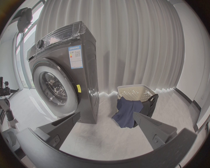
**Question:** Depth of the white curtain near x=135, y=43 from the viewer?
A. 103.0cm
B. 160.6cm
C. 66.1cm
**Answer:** C

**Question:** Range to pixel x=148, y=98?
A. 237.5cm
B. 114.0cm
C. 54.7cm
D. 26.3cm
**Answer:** C

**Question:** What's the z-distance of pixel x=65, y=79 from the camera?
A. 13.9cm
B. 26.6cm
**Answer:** B

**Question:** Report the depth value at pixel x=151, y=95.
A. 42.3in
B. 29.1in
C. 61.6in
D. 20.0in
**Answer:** D

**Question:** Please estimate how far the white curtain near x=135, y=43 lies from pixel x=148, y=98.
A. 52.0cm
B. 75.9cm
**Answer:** B

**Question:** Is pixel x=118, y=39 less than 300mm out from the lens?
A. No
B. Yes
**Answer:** A

